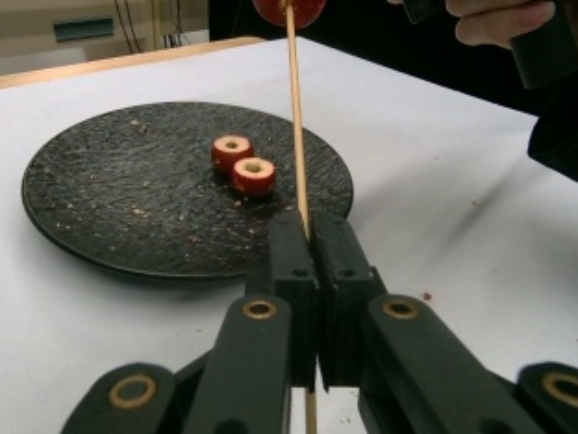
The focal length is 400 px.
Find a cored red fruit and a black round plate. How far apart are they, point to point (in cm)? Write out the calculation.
Cored red fruit: pixel (252, 171), depth ≈ 27.4 cm
Black round plate: pixel (130, 199), depth ≈ 25.3 cm
Offset in the image plane ≈ 7.9 cm
Depth offset = 27.4 - 25.3 = 2.1 cm
Distance = √(offset in the image plane² + depth offset²) = √(7.9² + 2.1²) = 8.2 cm
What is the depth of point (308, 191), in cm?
27.5
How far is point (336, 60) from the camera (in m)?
0.569
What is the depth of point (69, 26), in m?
1.274
